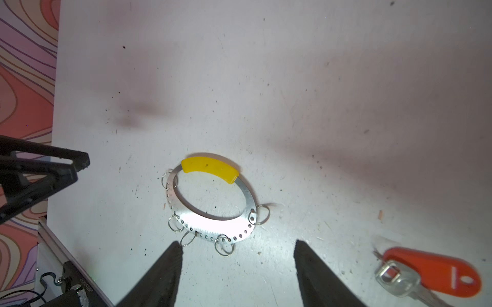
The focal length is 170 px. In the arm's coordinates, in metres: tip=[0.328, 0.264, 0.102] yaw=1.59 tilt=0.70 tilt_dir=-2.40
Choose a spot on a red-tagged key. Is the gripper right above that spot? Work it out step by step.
Red-tagged key: pixel (434, 267)
Spot straight below the gripper: (277, 209)
Gap right in the image ≈ 0.109 m
Gap up in the image ≈ -0.024 m
Image right, in the arm's axes = (cos(yaw), sin(yaw)) = (cos(1.59), sin(1.59)) = (-0.019, 1.000)
Image up, in the arm's axes = (-sin(yaw), cos(yaw)) = (-1.000, -0.019)
Move = gap right × image right + gap up × image up = 0.109 × (-0.019, 1.000) + (-0.024) × (-1.000, -0.019) = (0.022, 0.109) m
Goal = tip + move = (0.328, 0.264) + (0.022, 0.109) = (0.350, 0.373) m
Distance to move = √(0.022² + 0.109²) = 0.111 m
Lined up (within 0.02 m)? 0.111 ≥ 0.02, so no
